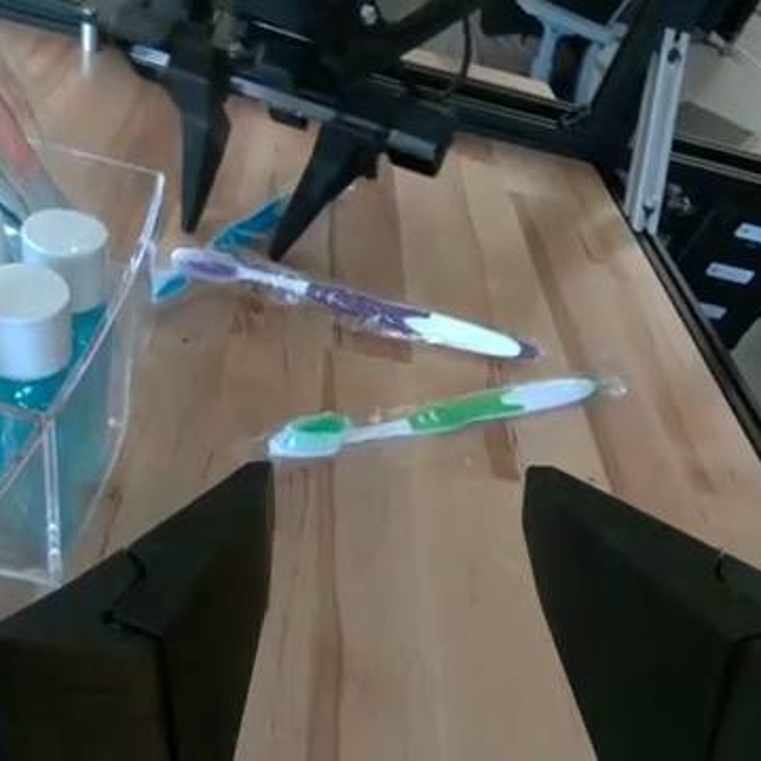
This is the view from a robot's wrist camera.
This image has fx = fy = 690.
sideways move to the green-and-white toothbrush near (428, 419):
right by 0.03 m
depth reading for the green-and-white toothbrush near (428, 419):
0.30 m
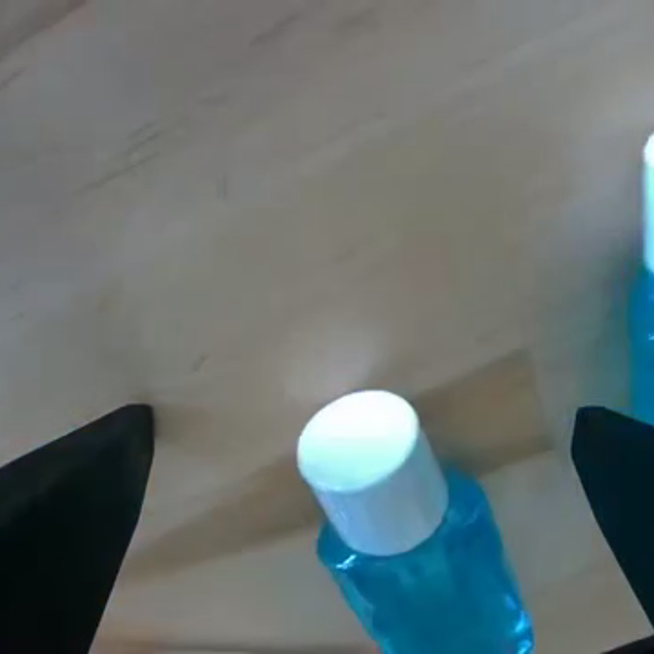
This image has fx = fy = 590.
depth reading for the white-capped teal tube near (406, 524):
0.10 m
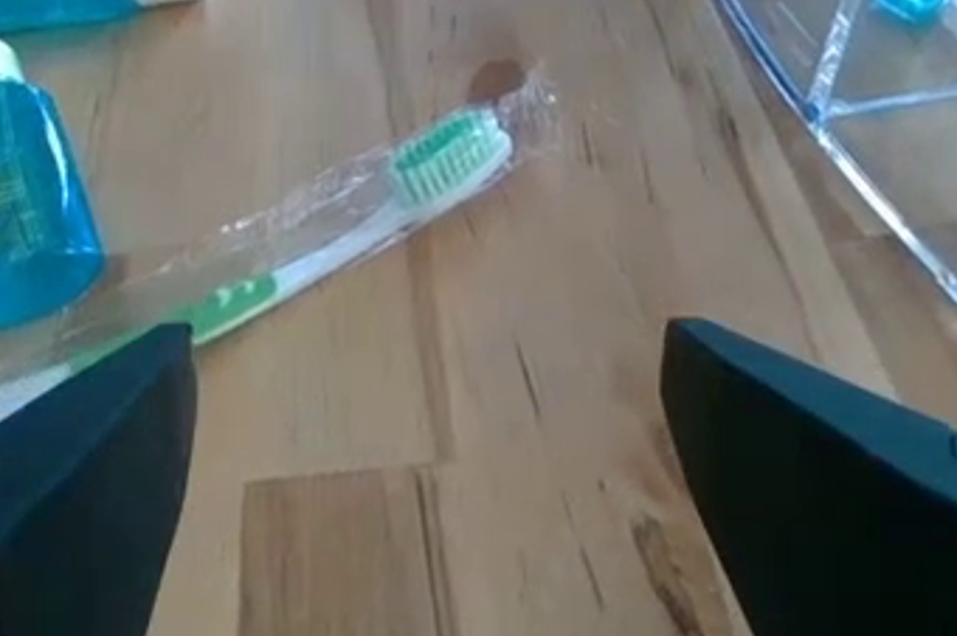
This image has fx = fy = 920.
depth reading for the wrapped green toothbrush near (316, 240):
0.22 m
